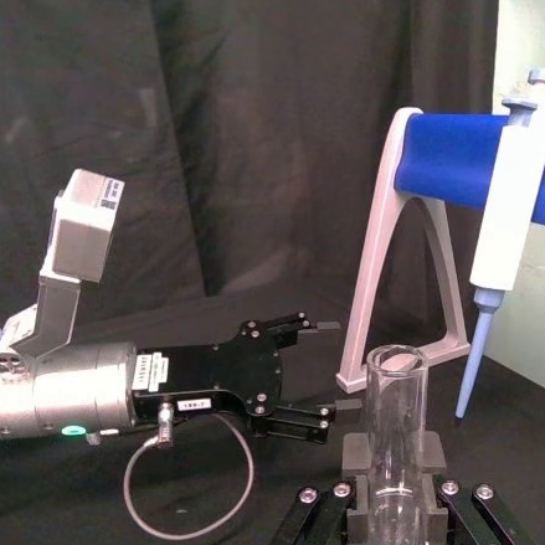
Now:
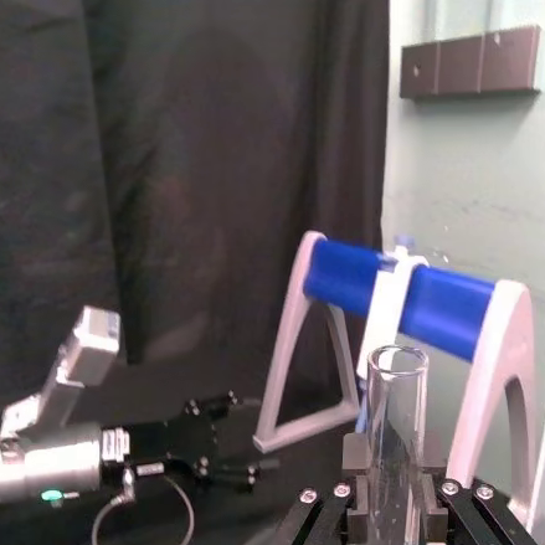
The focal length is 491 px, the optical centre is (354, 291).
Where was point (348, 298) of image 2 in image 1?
[455, 186]
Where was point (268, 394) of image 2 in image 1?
[353, 321]
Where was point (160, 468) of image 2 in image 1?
[207, 404]
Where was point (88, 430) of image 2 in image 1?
[115, 351]
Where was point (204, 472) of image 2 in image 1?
[260, 410]
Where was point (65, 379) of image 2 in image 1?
[52, 271]
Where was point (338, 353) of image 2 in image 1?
[440, 274]
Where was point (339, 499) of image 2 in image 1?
on the gripper
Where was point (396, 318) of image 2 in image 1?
[530, 200]
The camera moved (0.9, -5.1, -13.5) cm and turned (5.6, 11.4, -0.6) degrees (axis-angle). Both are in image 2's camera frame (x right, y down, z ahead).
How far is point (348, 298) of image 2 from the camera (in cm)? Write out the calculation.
In image 1: (455, 186)
Lens distortion: small
Corrected for the turn = (455, 186) rotated by (-5.6, -11.4, 0.6) degrees = (356, 238)
Shift in y = 238 − 298 = -60 px
Pixels from centre = 238 − 291 = -53 px
Depth = (focal length × move down − pixels from centre × move ahead) / shift = (491 × (-5.1) − (-53) × (-13.5)) / (-60) = (-2504.1 − 715.5) / (-60) = -3219.6 / (-60) = 53.7 cm
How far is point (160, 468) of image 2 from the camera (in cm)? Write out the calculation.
In image 1: (207, 404)
Lens distortion: small
Corrected for the turn = (207, 404) rotated by (-5.6, -11.4, 0.6) degrees = (84, 466)
Shift in x = 84 − 160 = -76 px
Pixels from centre = 84 − 354 = -270 px
Depth = (focal length × move right − pixels from centre × move ahead) / shift = (491 × 0.9 − (-270) × (-13.5)) / (-76) = (441.9 − 3645) / (-76) = -3203.1 / (-76) = 42.1 cm
